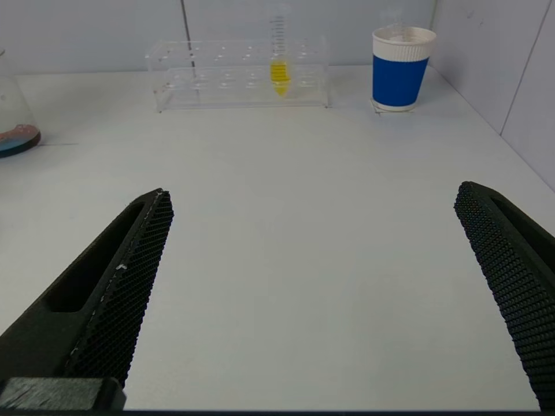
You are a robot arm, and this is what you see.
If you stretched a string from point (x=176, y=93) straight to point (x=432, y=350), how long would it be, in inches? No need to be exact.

18 in.

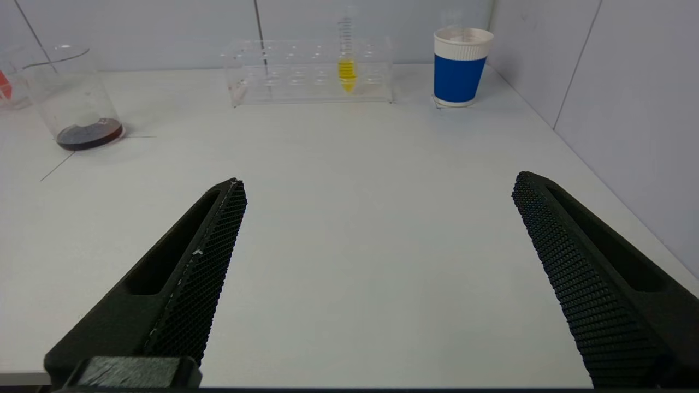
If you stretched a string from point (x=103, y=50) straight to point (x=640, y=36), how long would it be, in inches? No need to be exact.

31 in.

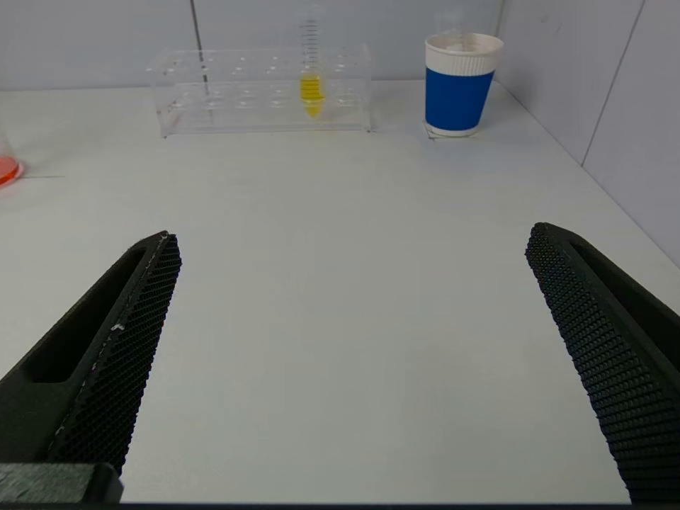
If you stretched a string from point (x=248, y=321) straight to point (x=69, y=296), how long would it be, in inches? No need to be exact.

5 in.

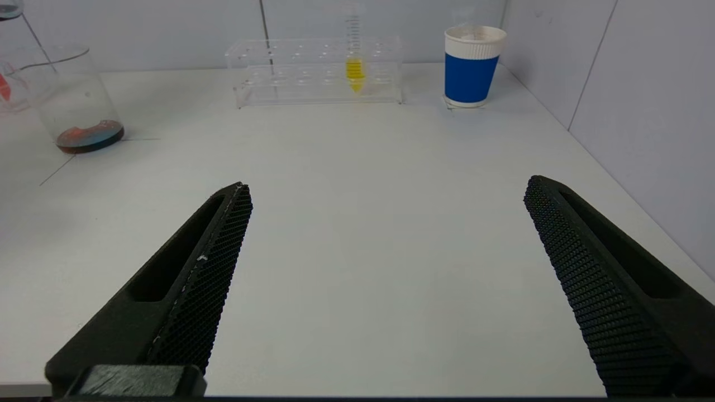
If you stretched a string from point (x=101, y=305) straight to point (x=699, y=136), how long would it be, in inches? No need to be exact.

18 in.

